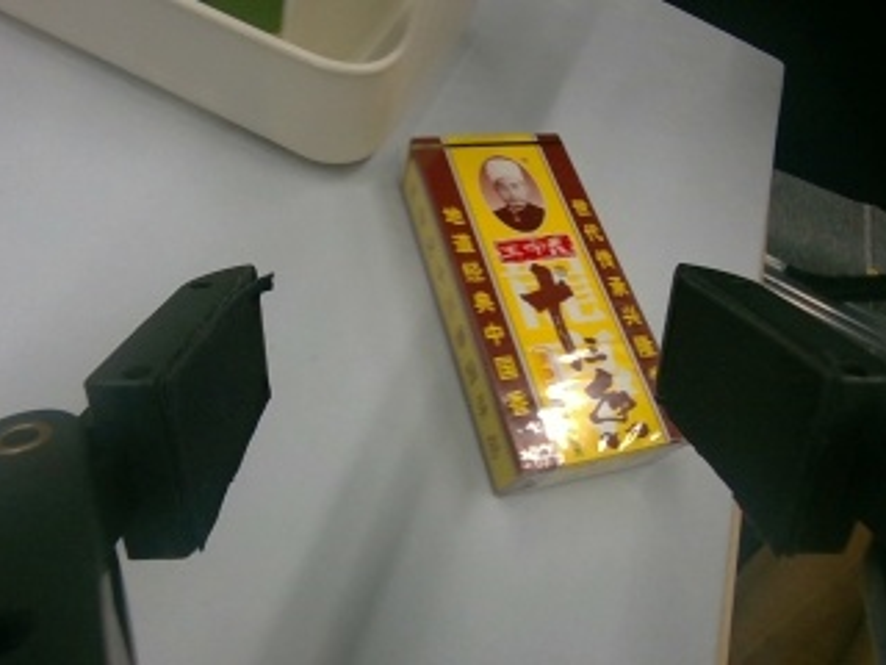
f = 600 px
### Width of the box at pixel column 555, row 347 please. Answer in a sentence.
From the image, the width of the box at pixel column 555, row 347 is estimated at 6.1 centimetres.

### What distance separates the box at pixel column 555, row 347 from the camera? Answer in a sentence.
The estimated depth of the box at pixel column 555, row 347 from the camera is 17.9 centimetres.

